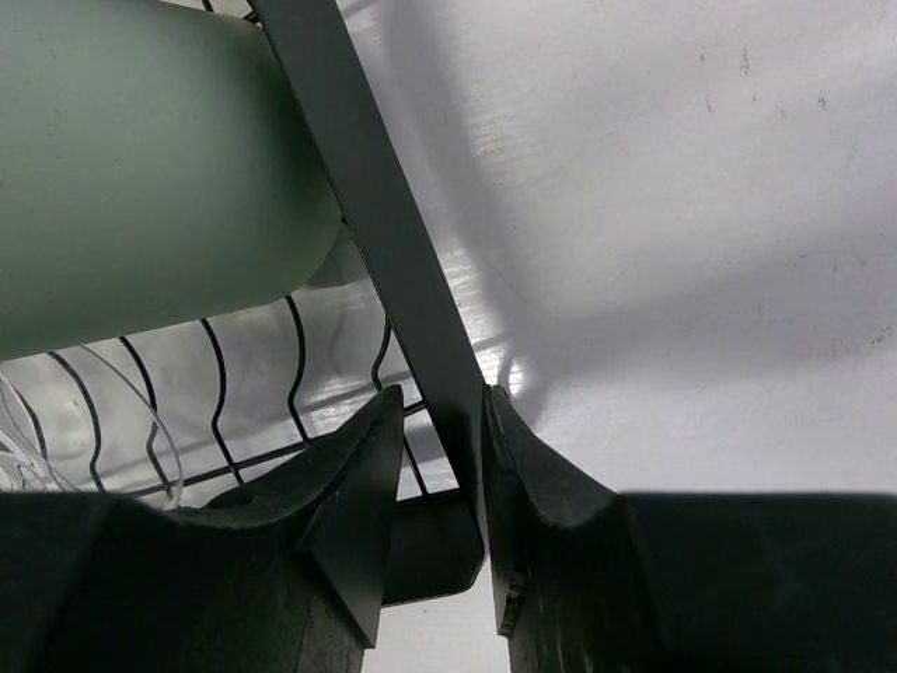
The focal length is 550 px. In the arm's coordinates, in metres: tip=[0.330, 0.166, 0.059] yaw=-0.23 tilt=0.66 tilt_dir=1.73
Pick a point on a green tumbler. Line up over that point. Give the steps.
Green tumbler: at (166, 196)
Where the gripper would land: (440, 402)
Gap right in the image ≈ -0.041 m
Gap up in the image ≈ 0.055 m
Image right, in the arm's axes = (cos(yaw), sin(yaw)) = (cos(-0.23), sin(-0.23)) = (0.974, -0.228)
Image up, in the arm's axes = (-sin(yaw), cos(yaw)) = (0.228, 0.974)
Move = gap right × image right + gap up × image up = -0.041 × (0.974, -0.228) + 0.055 × (0.228, 0.974) = (-0.027, 0.063) m
New position = tip + move = (0.330, 0.166) + (-0.027, 0.063) = (0.303, 0.229) m
Distance to move = √((-0.027)² + 0.063²) = 0.069 m
Lined up to begin with (within 0.02 m)? 0.069 ≥ 0.02, so no
